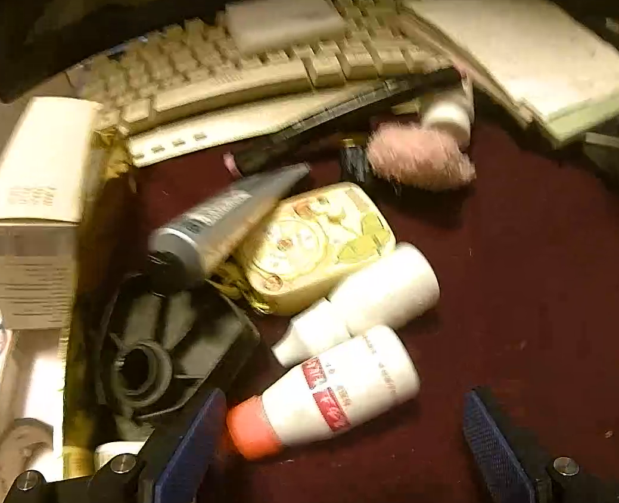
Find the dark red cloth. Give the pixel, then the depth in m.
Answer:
[557, 268], 0.151 m

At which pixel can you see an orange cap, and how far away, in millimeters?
(254, 429), 103 millimeters

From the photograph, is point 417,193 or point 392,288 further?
point 417,193

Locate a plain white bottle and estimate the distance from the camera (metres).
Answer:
(378, 292), 0.127 metres

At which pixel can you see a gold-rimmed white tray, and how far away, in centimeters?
[33, 382], 13.5 centimeters

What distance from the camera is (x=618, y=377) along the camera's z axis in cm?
11.5

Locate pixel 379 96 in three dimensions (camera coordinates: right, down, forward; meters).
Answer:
(0.036, -0.085, 0.186)

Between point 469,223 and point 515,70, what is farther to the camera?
point 515,70

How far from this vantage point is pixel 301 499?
106 mm

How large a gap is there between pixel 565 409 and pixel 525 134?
18.3 cm

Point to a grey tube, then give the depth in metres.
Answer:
[223, 226], 0.130 metres

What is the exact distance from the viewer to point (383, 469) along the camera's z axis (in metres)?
0.110

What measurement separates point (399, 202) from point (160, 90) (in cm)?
18.3

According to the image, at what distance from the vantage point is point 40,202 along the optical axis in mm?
108

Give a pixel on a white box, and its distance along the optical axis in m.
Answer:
(39, 208), 0.106 m

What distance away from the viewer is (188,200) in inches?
7.74

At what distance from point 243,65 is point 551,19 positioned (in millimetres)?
283

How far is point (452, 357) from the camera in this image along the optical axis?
5.20 inches

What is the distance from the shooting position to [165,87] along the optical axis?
23.1cm

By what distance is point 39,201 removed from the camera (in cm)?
10.9

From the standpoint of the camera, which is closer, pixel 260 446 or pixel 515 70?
pixel 260 446

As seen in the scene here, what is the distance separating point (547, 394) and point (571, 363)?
0.067 feet

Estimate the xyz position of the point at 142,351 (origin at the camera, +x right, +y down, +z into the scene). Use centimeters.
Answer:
(-5.9, 3.3, 11.6)
